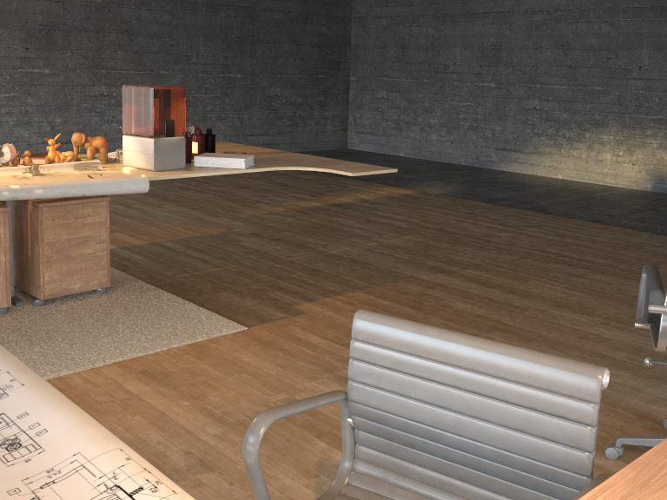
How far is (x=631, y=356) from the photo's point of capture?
3.71 meters

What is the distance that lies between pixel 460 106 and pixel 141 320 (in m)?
8.56

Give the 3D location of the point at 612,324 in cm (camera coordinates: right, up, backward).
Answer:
(152, -40, -418)

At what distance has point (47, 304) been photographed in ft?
13.9

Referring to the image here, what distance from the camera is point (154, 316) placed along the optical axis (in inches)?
161

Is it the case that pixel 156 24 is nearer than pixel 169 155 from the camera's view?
No

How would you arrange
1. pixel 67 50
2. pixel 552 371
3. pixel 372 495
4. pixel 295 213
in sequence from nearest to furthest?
pixel 552 371, pixel 372 495, pixel 295 213, pixel 67 50

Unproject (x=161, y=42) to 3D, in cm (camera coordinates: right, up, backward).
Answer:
(-246, 297, -1080)

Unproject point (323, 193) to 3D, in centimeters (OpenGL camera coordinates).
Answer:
(-11, 61, -820)

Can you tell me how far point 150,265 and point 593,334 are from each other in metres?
2.81

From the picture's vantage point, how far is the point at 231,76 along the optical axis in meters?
11.7

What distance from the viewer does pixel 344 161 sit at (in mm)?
4862

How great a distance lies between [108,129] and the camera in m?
10.5

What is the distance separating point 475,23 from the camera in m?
11.2

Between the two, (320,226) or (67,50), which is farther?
(67,50)

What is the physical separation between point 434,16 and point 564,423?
1126 centimetres

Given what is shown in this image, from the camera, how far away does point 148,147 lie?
13.6 ft

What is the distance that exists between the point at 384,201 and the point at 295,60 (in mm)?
5502

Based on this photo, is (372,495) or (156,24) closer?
(372,495)

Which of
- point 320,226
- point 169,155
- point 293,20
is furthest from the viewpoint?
point 293,20

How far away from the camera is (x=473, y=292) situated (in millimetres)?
4689

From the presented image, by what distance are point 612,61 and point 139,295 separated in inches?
298

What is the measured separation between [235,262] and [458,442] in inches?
156
